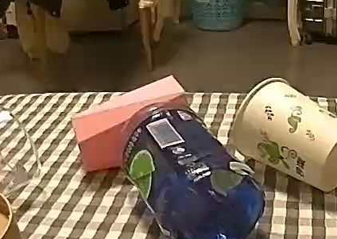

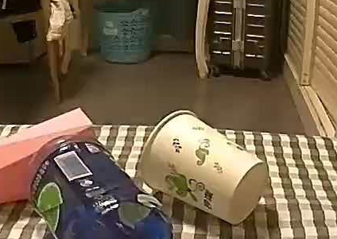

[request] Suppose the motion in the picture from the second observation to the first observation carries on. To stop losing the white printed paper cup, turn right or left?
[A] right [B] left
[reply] [A] right
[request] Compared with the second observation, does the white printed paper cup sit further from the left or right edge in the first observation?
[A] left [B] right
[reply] [A] left
